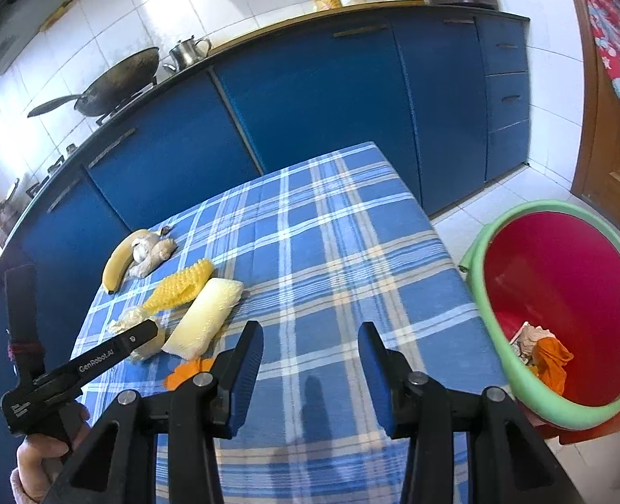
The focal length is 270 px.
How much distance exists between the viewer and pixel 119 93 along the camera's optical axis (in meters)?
0.523

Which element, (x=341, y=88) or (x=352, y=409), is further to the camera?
(x=341, y=88)

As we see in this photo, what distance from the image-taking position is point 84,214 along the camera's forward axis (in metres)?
0.506

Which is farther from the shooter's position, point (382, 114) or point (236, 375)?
point (382, 114)

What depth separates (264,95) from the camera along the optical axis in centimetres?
52.6

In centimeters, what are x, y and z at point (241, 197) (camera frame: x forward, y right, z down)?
(40.3, -10.8, -8.6)

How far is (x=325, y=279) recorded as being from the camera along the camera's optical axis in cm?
23.2

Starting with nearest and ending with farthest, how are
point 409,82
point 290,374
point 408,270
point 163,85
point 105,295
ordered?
point 290,374, point 408,270, point 105,295, point 163,85, point 409,82

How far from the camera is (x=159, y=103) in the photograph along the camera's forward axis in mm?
454

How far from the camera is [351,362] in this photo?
17.2 centimetres

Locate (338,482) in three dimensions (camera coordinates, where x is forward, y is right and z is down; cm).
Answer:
(11.5, 1.7, 13.7)

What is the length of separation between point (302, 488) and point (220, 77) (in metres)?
0.660

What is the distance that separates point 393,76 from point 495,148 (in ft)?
2.020

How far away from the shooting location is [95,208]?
0.513m

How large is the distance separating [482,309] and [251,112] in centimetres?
58.3

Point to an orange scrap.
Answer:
[188,370]

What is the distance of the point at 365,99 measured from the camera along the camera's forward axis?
60.5 centimetres

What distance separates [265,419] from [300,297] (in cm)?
10.7
